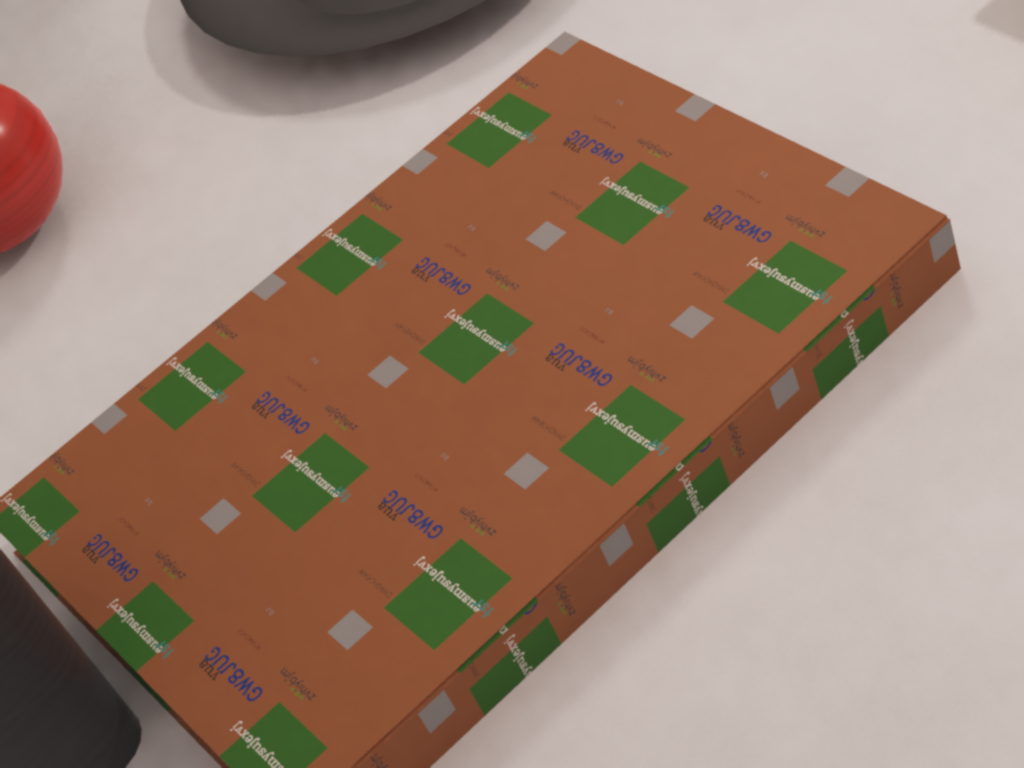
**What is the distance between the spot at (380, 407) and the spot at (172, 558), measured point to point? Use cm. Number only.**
7.0

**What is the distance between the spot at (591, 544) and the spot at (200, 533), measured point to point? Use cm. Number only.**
11.4

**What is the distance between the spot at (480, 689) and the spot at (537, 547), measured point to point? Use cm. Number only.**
3.8

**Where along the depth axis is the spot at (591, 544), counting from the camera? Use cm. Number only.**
51.3

